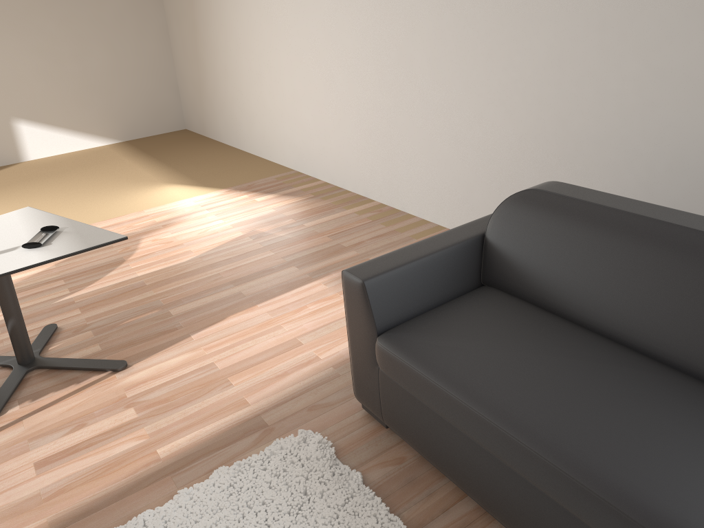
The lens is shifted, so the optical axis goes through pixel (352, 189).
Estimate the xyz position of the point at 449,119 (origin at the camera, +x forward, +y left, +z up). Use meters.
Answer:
(4.00, -0.65, 0.46)

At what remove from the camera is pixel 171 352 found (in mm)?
3077

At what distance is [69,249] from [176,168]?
13.2 feet

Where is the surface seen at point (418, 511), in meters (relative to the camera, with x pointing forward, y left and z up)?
(2.01, -0.22, -1.07)

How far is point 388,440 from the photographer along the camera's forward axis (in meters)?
2.35

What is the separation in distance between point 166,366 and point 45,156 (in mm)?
5730

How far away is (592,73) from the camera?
9.98 feet

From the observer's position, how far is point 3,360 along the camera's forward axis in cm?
311

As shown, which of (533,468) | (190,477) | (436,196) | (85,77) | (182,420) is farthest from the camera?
(85,77)

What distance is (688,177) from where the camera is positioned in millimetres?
2770

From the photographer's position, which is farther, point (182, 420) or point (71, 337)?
point (71, 337)

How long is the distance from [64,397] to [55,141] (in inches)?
225

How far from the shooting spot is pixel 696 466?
4.89ft

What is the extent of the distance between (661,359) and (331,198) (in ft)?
11.5

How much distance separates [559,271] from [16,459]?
2255mm

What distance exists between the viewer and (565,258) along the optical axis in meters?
2.20

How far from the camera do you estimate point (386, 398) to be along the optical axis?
2.27 metres

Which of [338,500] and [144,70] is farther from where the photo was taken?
[144,70]

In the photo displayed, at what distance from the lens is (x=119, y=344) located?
10.5ft

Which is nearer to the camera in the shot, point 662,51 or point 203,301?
point 662,51

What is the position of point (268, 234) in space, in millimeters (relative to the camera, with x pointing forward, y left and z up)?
(4500, 621, -334)

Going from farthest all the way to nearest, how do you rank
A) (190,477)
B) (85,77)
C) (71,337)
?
(85,77), (71,337), (190,477)

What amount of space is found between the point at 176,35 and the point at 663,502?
7766 millimetres
